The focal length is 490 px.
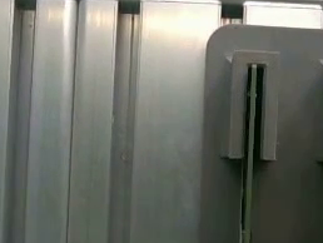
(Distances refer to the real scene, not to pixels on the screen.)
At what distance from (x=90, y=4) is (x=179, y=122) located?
0.186 ft

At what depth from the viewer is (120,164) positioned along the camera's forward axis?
19.0 cm

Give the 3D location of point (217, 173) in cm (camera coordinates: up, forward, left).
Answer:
(-1.9, 18.3, -2.1)

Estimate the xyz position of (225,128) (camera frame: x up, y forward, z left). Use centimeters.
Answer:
(-0.3, 17.7, -2.3)

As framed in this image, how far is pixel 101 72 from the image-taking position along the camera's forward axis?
7.56 inches

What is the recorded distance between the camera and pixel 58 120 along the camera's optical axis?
0.192 metres

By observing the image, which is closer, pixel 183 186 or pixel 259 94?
pixel 259 94

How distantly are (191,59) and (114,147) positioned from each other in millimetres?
44

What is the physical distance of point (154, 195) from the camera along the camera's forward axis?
0.611 ft

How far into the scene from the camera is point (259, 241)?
17.6cm

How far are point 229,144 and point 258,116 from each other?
0.013m

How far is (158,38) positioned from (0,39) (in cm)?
6.0

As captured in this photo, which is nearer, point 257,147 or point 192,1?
point 257,147

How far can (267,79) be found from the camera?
0.158 metres

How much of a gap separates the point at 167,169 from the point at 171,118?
0.019 meters

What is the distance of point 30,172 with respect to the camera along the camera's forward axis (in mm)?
192

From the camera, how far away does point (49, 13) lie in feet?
0.640

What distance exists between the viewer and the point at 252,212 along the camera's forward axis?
0.177 m

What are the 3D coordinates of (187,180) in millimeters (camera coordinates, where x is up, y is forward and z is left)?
(-22, 185, -10)

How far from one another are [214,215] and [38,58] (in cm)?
8.9

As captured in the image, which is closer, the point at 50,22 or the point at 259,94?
the point at 259,94
